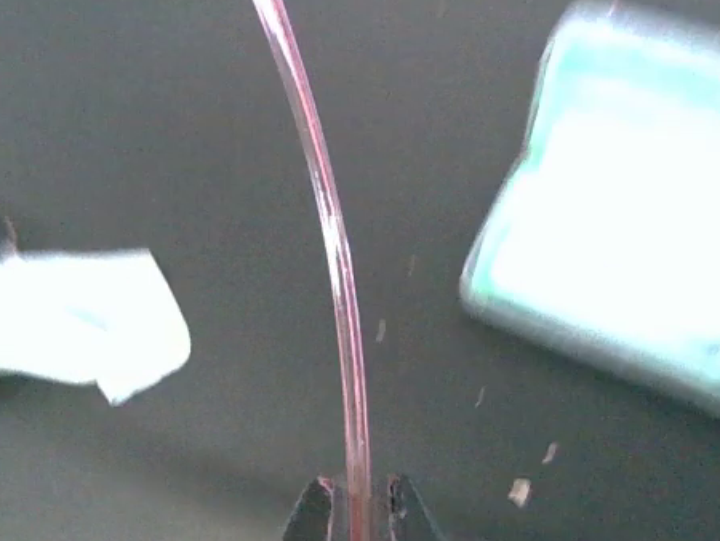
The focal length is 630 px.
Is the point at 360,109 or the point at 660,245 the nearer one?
the point at 660,245

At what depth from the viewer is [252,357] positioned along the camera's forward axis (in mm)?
258

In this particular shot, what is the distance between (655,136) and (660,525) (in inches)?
5.30

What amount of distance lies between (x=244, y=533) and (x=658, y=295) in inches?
7.18

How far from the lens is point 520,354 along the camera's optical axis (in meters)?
0.246

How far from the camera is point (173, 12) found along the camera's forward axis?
1.182 ft

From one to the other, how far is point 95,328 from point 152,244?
4.8cm

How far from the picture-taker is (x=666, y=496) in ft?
0.715

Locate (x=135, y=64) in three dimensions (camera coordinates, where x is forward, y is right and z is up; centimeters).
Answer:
(34.4, -12.4, 11.3)

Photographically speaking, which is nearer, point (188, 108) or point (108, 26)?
point (188, 108)

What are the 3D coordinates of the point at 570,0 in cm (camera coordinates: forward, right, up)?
(32.9, 10.8, 13.9)

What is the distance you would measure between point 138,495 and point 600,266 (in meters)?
0.203

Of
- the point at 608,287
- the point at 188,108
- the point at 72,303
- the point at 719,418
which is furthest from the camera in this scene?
the point at 188,108

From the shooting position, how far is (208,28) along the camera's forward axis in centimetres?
35.1

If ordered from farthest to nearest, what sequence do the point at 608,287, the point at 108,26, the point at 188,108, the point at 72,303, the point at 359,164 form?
the point at 108,26
the point at 188,108
the point at 359,164
the point at 72,303
the point at 608,287

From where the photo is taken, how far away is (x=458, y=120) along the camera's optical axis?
0.302m

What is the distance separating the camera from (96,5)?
371 millimetres

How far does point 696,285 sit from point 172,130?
250 mm

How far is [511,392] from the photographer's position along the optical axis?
0.240 m

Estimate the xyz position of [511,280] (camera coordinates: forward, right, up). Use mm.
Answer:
(252, 60, -4)

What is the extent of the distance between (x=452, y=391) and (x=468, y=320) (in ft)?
0.099

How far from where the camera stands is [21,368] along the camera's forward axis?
0.265 m

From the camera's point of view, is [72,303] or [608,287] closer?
[608,287]
